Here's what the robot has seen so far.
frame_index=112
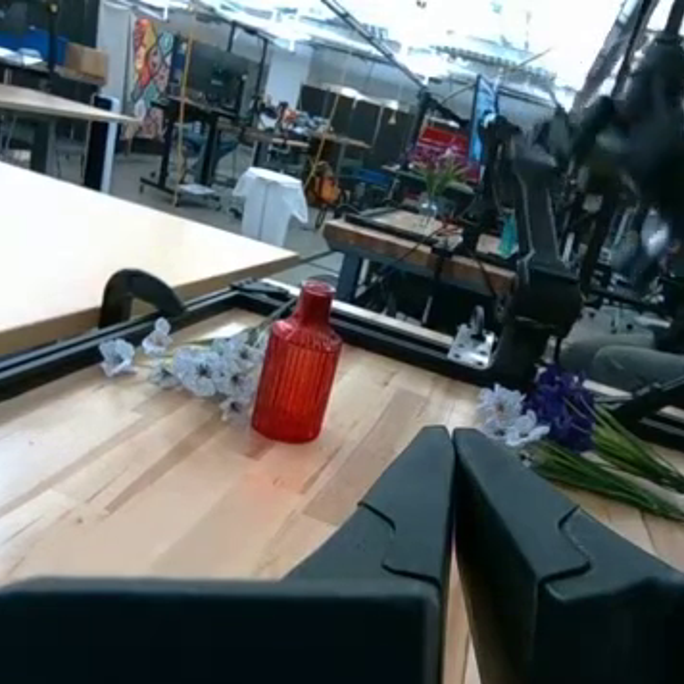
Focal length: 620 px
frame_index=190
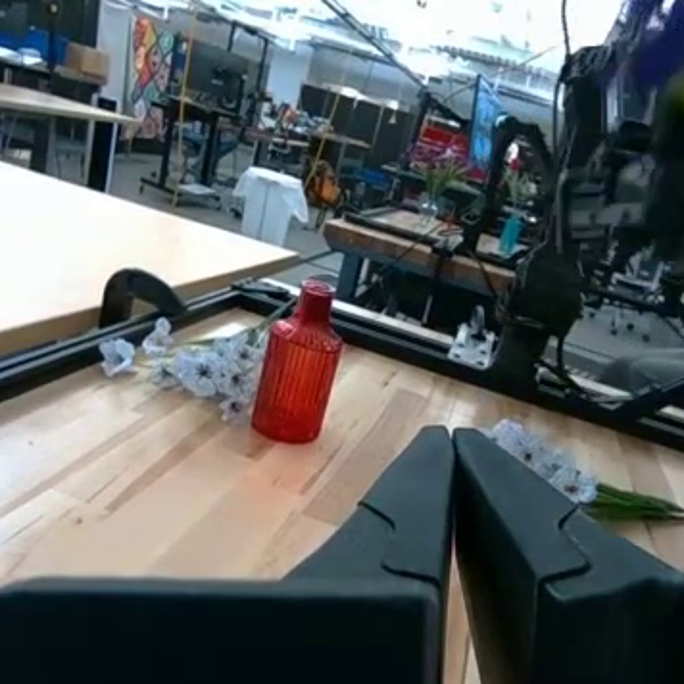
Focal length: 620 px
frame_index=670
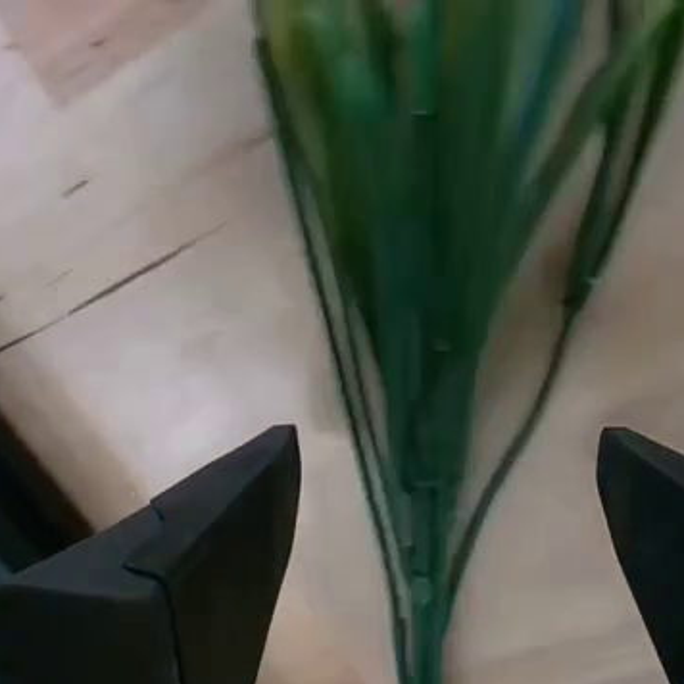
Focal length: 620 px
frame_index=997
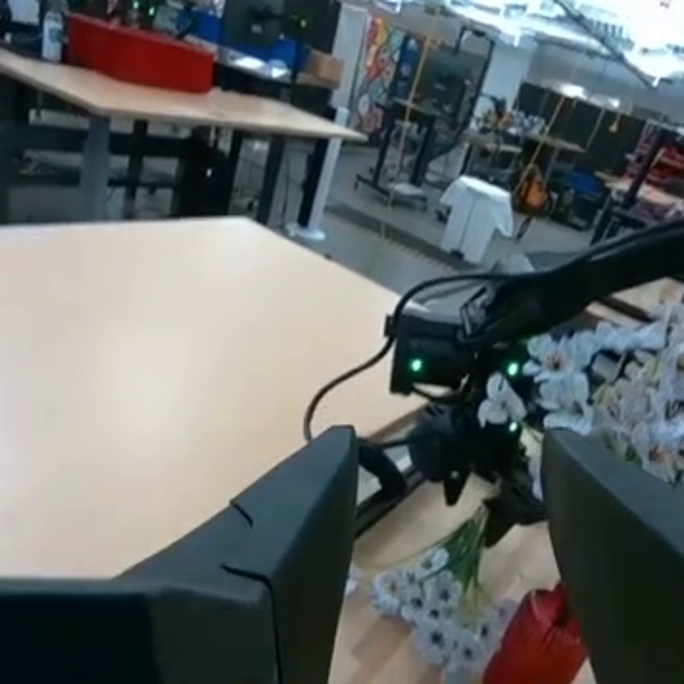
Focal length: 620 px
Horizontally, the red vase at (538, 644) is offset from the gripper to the right.
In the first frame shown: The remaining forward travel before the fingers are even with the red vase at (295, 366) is 360 millimeters.
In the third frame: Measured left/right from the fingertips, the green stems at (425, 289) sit 6 millimeters to the left.
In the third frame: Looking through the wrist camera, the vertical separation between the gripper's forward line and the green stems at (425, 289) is 30 millimeters up.
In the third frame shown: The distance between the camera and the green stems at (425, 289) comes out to 103 millimeters.
